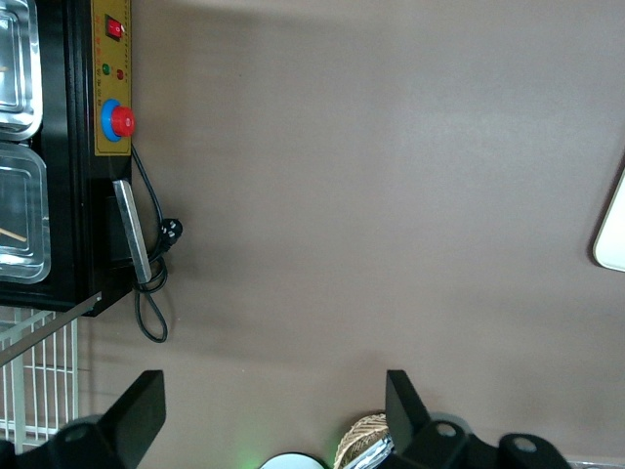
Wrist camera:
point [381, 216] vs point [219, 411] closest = point [381, 216]
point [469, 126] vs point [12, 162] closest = point [12, 162]
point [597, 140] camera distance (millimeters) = 552
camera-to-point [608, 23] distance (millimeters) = 517
